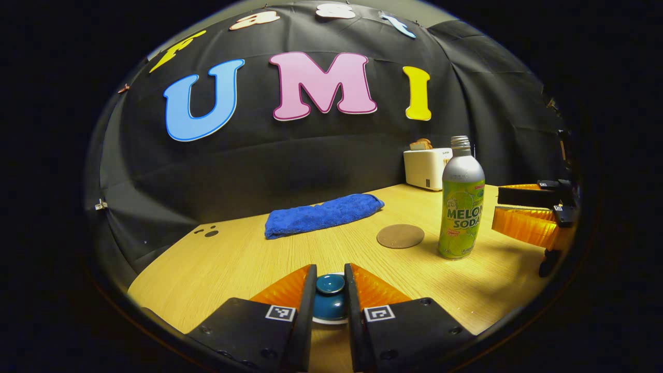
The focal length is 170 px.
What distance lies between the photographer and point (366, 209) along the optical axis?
49.2cm

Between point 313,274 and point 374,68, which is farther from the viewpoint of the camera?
point 374,68

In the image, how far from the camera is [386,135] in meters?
0.62

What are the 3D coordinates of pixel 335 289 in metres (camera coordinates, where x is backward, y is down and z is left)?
(-0.105, 0.084, -0.003)

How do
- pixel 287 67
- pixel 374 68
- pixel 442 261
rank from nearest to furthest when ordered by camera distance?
pixel 442 261 < pixel 287 67 < pixel 374 68

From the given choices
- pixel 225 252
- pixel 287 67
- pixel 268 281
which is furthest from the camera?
pixel 287 67

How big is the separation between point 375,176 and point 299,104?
0.44m

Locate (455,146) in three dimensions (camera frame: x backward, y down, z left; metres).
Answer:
(-0.175, -0.070, -0.172)

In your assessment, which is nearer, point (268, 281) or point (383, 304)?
point (383, 304)

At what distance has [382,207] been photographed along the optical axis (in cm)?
51.1

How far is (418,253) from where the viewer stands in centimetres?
24.4

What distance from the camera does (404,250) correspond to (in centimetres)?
26.4

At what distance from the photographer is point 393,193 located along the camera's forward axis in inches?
24.88

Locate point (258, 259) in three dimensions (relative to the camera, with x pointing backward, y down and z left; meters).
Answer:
(-0.308, 0.170, 0.157)

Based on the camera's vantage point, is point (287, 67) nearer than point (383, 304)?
No

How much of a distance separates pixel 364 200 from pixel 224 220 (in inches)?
21.92

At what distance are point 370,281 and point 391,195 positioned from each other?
0.56 meters

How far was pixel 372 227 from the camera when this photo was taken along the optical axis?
39.6cm

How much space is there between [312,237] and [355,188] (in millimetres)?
342

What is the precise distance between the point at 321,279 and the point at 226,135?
0.57 m

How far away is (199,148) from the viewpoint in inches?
17.17

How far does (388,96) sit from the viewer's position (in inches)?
21.67

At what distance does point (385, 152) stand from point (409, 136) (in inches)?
5.96
